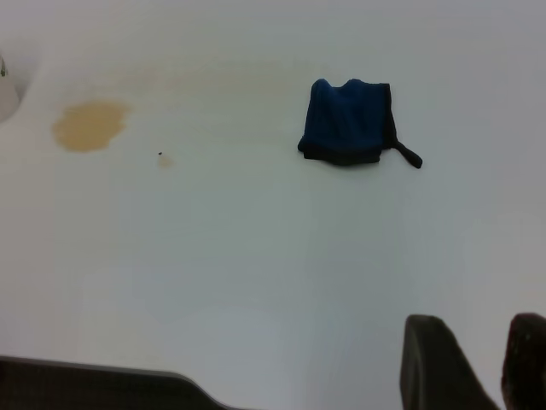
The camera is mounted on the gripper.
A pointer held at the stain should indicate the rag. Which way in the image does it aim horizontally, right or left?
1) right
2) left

1

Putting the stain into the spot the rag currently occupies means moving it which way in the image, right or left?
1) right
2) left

1

